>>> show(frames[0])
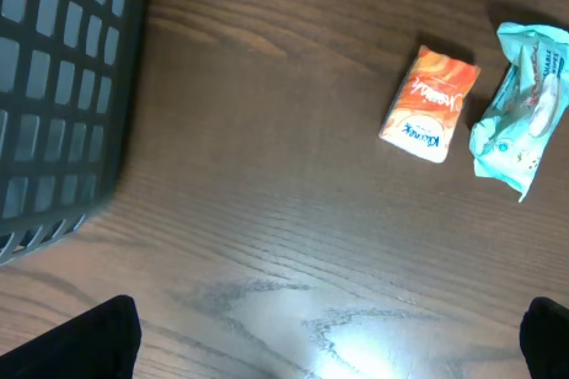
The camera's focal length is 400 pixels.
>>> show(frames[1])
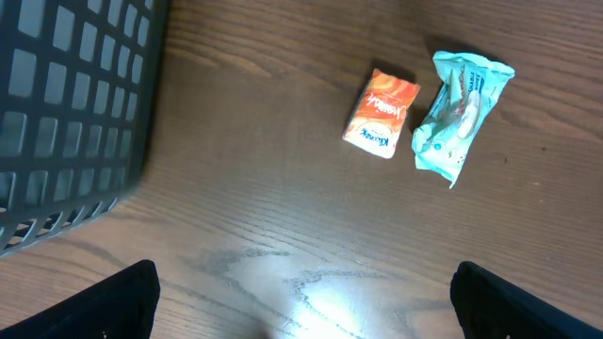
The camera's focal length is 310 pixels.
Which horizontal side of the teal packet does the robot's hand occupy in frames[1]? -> left
